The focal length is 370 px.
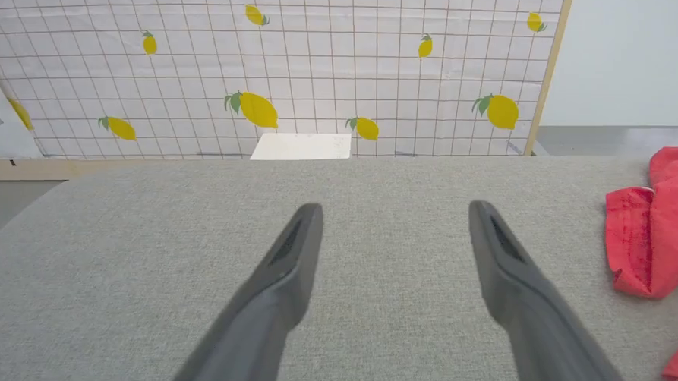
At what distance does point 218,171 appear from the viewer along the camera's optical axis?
41.6cm

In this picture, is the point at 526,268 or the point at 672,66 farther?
the point at 672,66

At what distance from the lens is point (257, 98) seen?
898 mm

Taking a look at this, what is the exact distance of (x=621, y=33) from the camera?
91.6cm

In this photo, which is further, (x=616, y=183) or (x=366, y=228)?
(x=616, y=183)

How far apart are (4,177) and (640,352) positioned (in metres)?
1.426

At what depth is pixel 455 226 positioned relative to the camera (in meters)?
0.305

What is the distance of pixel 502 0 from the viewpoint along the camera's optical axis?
732 mm

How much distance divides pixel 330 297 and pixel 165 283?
121 mm

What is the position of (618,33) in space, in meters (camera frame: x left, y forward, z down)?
(-0.763, 0.917, -0.434)

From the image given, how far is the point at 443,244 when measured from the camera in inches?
11.37

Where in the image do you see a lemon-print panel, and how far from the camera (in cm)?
(277,42), 81.9 cm

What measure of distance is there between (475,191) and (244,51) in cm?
66.7

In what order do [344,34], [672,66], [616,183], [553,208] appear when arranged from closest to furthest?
[553,208]
[616,183]
[344,34]
[672,66]

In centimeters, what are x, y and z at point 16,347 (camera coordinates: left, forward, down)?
(20.4, 25.0, 10.0)

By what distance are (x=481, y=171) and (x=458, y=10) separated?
1.708 ft

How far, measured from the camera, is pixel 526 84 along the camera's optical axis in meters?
0.831

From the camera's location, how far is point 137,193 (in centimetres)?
39.1
